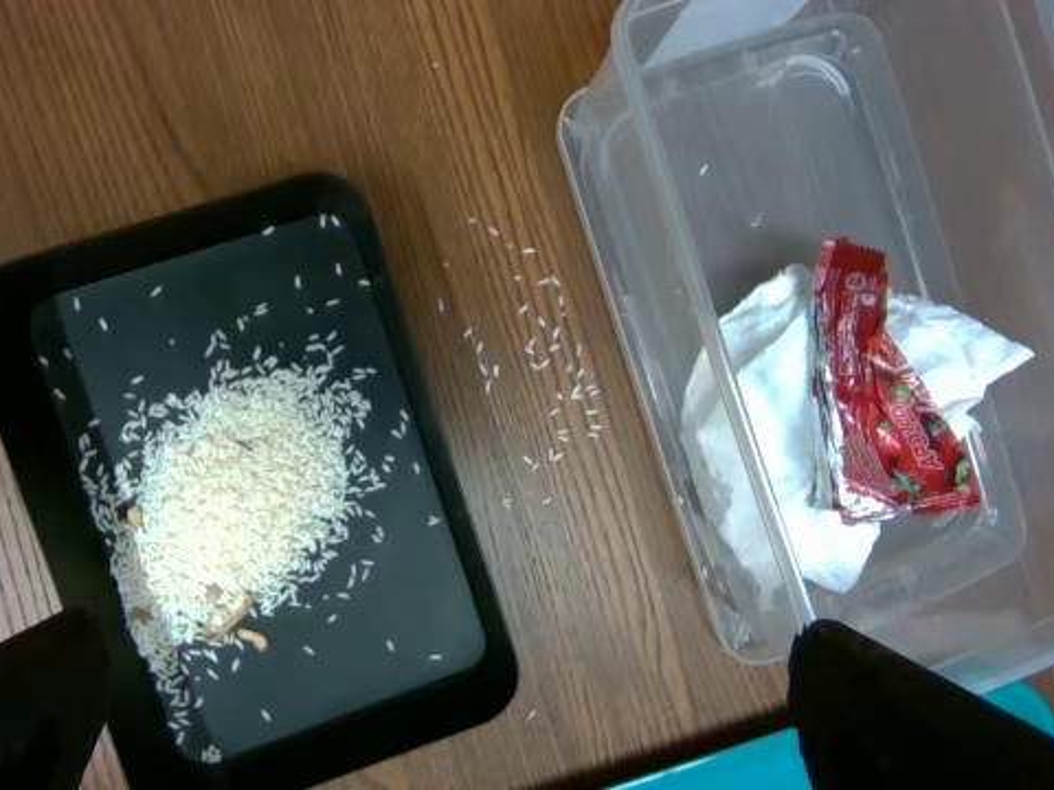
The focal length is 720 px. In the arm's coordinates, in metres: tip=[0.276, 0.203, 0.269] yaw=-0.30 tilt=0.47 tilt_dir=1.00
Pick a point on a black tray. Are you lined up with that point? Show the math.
Black tray: at (308, 714)
Where the gripper would land: (380, 459)
Gap right in the image ~ -0.035 m
Gap up in the image ~ -0.132 m
Image right, in the arm's axes = (cos(yaw), sin(yaw)) = (cos(-0.30), sin(-0.30)) = (0.955, -0.296)
Image up, in the arm's axes = (-sin(yaw), cos(yaw)) = (0.296, 0.955)
Move = gap right * image right + gap up * image up = -0.035 * (0.955, -0.296) + (-0.132) * (0.296, 0.955) = (-0.072, -0.116) m
Target = tip + move = (0.276, 0.203) + (-0.072, -0.116) = (0.204, 0.087) m
Length of the move = sqrt((-0.072)**2 + (-0.116)**2) = 0.137 m
Lined up (within 0.02 m)? 0.137 >= 0.02, so no
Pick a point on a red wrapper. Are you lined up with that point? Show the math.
Red wrapper: at (894, 464)
Where the gripper would land: (380, 459)
Gap right in the image ~ 0.237 m
Gap up in the image ~ 0.004 m
Image right, in the arm's axes = (cos(yaw), sin(yaw)) = (cos(-0.30), sin(-0.30)) = (0.955, -0.296)
Image up, in the arm's axes = (-sin(yaw), cos(yaw)) = (0.296, 0.955)
Move = gap right * image right + gap up * image up = 0.237 * (0.955, -0.296) + 0.004 * (0.296, 0.955) = (0.228, -0.066) m
Target = tip + move = (0.276, 0.203) + (0.228, -0.066) = (0.504, 0.137) m
Length of the move = sqrt(0.228**2 + (-0.066)**2) = 0.237 m
Lined up (within 0.02 m)? 0.237 >= 0.02, so no
